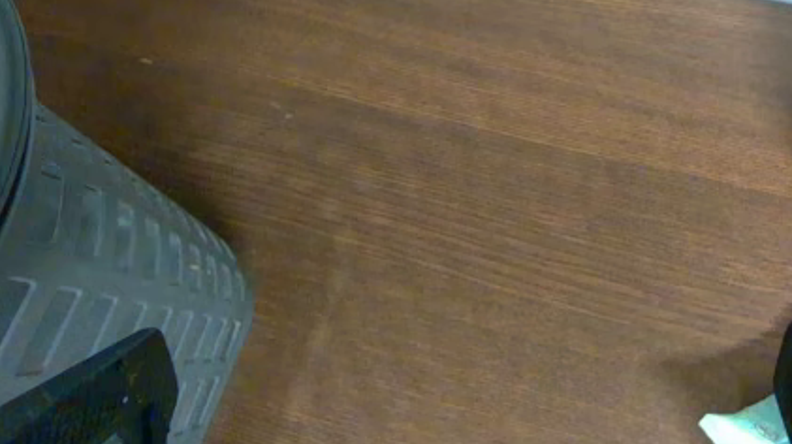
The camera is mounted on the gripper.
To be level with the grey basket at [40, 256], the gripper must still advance 7.6 centimetres.
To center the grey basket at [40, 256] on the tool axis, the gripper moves 13.0 centimetres left and 3.7 centimetres down.
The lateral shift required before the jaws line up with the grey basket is 13.0 centimetres left.
